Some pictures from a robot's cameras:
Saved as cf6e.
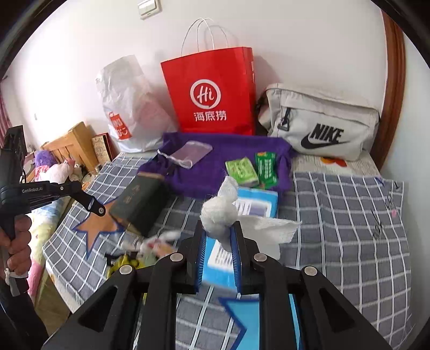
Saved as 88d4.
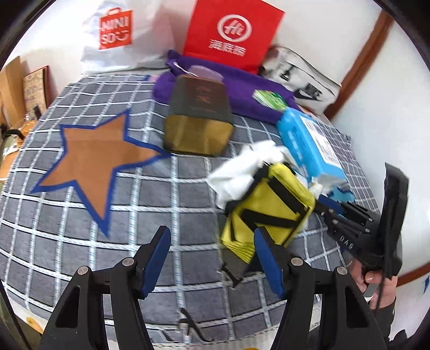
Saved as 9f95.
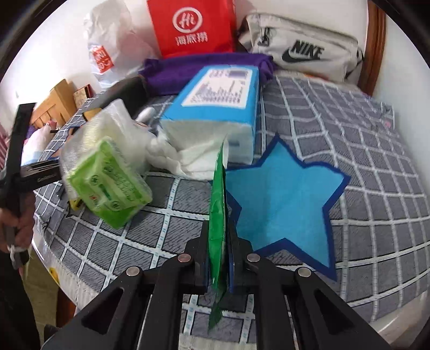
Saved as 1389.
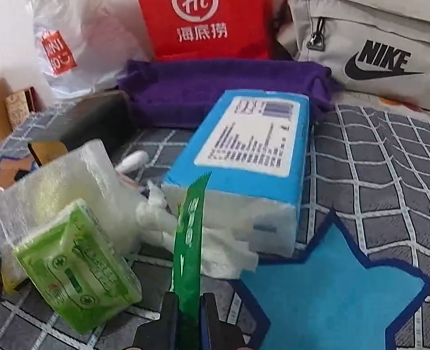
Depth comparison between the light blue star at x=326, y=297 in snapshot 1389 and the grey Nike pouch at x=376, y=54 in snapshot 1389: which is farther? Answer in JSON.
{"estimate": "grey Nike pouch"}
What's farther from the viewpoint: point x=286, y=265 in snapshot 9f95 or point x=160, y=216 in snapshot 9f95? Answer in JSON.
{"estimate": "point x=160, y=216 in snapshot 9f95"}
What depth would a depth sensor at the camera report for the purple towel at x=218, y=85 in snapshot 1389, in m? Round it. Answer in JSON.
{"estimate_m": 0.45}
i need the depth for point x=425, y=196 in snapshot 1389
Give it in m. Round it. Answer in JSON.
{"estimate_m": 0.21}
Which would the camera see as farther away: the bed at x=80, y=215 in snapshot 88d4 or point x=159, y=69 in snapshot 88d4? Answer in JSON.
{"estimate": "point x=159, y=69 in snapshot 88d4"}
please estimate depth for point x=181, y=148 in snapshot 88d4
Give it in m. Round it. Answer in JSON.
{"estimate_m": 0.20}
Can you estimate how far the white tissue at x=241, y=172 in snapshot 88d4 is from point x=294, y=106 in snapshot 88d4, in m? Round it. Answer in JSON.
{"estimate_m": 0.34}
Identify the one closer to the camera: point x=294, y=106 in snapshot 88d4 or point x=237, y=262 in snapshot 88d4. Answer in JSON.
{"estimate": "point x=237, y=262 in snapshot 88d4"}
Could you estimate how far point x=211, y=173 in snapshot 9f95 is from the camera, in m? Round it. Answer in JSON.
{"estimate_m": 0.16}
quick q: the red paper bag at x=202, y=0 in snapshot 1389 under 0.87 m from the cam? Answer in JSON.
{"estimate": true}
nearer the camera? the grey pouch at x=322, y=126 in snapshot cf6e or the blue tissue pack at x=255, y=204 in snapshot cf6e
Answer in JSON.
{"estimate": "blue tissue pack"}
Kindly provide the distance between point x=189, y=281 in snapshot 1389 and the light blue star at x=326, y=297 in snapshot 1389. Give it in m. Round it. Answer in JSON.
{"estimate_m": 0.10}
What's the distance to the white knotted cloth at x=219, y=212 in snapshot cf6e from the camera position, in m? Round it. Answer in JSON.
{"estimate_m": 0.11}
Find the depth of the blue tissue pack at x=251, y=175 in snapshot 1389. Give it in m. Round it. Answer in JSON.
{"estimate_m": 0.17}
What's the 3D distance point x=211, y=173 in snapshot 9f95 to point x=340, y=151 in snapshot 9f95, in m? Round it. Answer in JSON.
{"estimate_m": 0.16}
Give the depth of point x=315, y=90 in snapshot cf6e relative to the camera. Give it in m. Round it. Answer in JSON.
{"estimate_m": 0.32}
